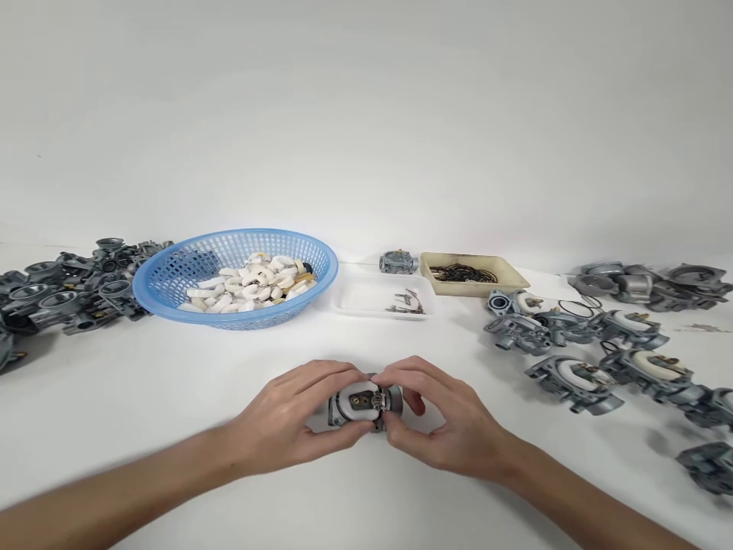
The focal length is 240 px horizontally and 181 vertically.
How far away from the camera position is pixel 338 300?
1.385 feet

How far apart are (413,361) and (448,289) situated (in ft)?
0.811

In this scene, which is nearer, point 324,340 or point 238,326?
point 238,326

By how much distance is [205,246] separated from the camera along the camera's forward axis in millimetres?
402

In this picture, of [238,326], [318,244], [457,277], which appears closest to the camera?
[238,326]

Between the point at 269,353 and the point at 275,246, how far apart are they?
0.267 metres

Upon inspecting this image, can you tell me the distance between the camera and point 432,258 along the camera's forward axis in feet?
1.699

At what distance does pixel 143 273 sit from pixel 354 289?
0.326m

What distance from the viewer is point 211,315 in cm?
25.7

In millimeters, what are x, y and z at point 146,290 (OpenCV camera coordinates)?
(-282, 27, 274)

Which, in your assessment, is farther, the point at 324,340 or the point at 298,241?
the point at 298,241

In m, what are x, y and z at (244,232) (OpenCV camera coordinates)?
(-0.240, -0.110, 0.438)

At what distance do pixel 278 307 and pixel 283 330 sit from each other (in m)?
0.091

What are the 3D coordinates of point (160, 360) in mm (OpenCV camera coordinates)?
(-271, 149, 286)

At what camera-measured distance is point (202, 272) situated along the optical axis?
0.409m

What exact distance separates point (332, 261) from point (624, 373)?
17.33 inches

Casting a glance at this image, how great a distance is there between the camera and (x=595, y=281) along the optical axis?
21.64 inches

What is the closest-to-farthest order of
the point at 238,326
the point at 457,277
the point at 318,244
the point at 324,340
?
1. the point at 238,326
2. the point at 324,340
3. the point at 318,244
4. the point at 457,277

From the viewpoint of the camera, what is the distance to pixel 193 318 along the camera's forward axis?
0.832 feet

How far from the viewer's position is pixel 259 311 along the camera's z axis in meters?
0.272

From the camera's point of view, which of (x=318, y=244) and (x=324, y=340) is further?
(x=318, y=244)

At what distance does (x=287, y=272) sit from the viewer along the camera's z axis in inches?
16.64

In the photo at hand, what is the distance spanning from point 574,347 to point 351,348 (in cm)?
35.8
